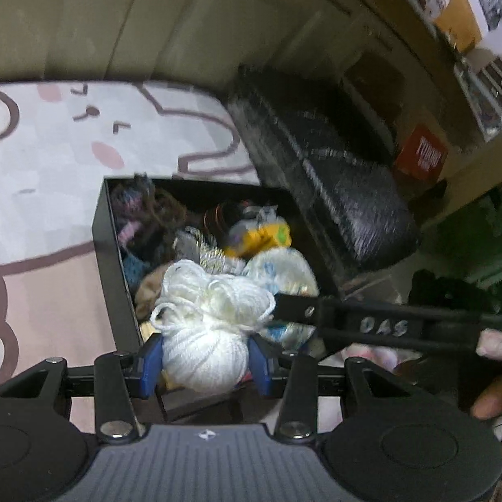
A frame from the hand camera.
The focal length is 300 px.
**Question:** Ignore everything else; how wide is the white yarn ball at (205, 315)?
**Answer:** About 4.7 centimeters, judging by the image.

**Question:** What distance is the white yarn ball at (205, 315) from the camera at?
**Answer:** It's about 13.8 centimeters away.

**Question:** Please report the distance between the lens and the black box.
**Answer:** It's 26.9 centimeters away.

